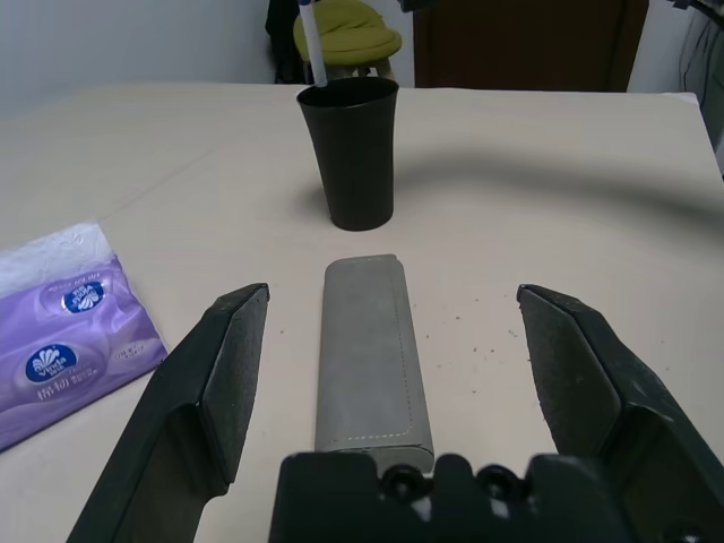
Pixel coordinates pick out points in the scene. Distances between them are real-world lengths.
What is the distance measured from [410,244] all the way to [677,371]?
20.5 centimetres

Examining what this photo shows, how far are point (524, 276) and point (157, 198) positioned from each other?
0.405 meters

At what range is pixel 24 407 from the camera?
253 millimetres

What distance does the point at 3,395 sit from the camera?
24.3 centimetres

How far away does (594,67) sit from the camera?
1997 mm

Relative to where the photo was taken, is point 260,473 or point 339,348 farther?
point 339,348

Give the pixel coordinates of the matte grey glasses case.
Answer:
(372, 350)

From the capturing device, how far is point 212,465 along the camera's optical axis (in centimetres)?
8.5

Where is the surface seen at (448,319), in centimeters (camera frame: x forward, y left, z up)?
(30.3, -5.9, -3.1)

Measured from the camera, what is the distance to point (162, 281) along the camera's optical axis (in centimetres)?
37.7

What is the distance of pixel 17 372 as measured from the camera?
0.242 metres

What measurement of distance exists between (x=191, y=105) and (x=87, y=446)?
2.304 feet

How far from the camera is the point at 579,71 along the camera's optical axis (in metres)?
2.031

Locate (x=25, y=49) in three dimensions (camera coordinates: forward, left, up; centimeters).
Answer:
(133.7, 101.9, 68.3)

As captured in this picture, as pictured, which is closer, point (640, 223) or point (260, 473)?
point (260, 473)

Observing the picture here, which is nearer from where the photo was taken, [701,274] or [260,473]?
[260,473]

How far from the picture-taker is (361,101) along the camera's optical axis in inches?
15.23

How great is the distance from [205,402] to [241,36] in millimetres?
2444
